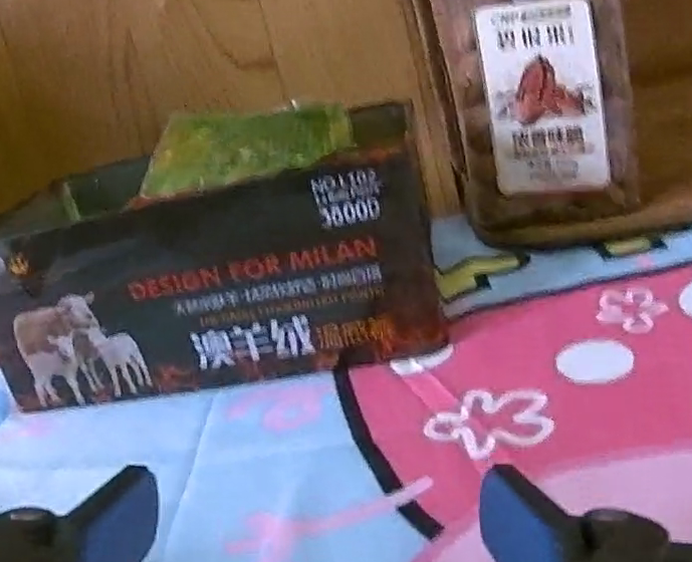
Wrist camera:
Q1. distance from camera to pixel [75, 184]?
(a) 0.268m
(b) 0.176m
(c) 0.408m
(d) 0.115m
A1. c

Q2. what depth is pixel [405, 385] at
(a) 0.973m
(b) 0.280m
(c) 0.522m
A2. b

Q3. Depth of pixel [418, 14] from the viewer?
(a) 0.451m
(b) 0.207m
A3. a

